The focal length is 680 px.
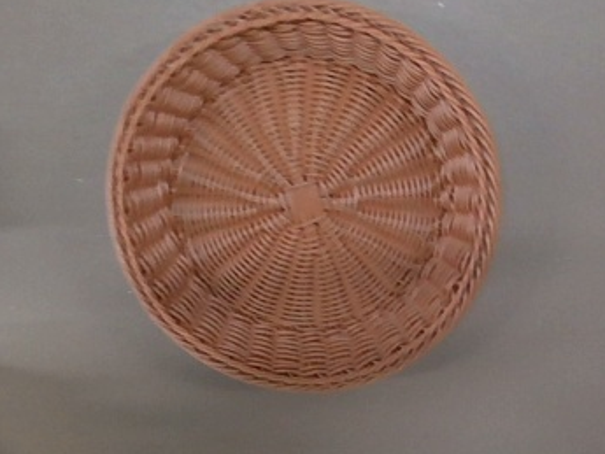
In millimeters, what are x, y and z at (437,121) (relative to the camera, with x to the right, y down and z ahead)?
(102, -78, 519)

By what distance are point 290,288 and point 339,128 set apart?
0.14 m

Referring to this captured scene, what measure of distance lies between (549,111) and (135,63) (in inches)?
12.93

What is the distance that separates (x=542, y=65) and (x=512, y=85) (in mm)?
27

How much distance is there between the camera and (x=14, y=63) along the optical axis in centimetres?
56.7

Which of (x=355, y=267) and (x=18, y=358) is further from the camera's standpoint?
(x=18, y=358)

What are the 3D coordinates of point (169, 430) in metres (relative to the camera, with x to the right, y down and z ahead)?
(-0.121, 0.185, 0.610)

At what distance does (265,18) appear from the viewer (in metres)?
0.49

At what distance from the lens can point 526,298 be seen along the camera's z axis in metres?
0.57

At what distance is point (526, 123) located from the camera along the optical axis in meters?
0.55

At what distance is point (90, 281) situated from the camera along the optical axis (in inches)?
23.30

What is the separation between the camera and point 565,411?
58.3 cm

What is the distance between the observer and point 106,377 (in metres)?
0.60

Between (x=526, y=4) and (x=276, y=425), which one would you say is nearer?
(x=526, y=4)

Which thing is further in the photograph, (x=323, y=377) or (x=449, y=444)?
(x=449, y=444)

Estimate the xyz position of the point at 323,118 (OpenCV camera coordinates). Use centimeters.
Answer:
(1.7, -8.3, 54.2)

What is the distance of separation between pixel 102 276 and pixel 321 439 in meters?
0.24

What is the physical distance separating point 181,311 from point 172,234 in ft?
0.21

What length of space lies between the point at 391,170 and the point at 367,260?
7.5cm

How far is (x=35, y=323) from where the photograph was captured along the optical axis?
60.2 cm

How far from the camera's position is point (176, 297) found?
55.2 cm
